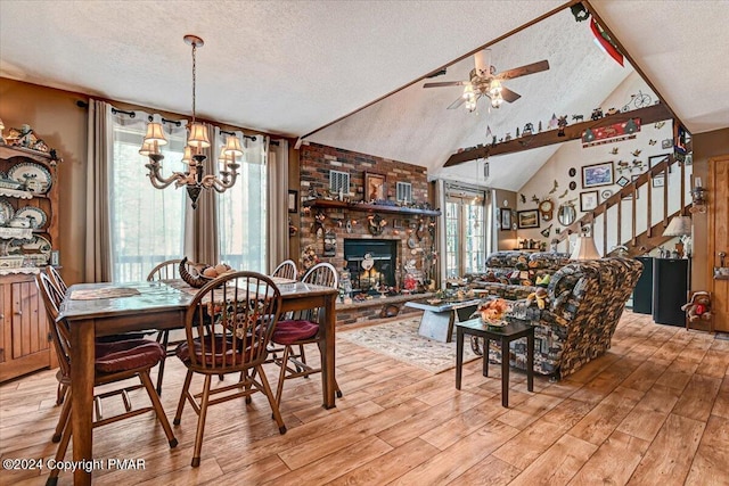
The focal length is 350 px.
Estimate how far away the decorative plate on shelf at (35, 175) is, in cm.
312.5
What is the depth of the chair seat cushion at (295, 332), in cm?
252.5
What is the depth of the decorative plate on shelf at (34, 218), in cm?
314.6
